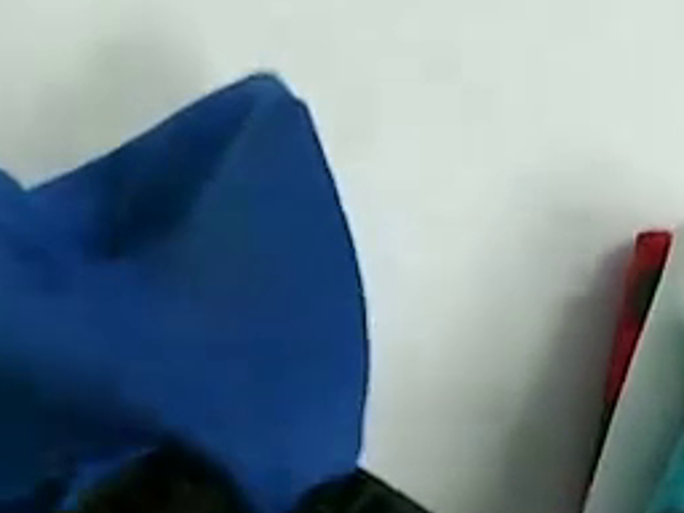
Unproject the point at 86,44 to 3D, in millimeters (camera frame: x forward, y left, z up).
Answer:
(228, 48, 40)

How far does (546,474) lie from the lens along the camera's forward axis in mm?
219

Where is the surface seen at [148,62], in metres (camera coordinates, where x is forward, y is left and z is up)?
(0.228, 0.037, 0.037)

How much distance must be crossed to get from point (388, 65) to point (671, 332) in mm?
76

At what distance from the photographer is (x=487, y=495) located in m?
0.22

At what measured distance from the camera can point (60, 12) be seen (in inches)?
9.00

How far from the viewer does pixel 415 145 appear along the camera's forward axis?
0.23m

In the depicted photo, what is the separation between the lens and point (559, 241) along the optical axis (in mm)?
229

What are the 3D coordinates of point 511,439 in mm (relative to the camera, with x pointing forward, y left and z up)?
(219, -31, -33)

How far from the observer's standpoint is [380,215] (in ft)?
0.74

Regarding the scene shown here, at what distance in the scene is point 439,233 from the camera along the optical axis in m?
0.23

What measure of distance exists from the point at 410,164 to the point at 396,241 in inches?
0.61

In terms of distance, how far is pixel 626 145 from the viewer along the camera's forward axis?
9.27 inches

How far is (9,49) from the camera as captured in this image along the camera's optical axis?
226 mm

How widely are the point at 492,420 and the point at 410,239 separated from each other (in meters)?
0.04
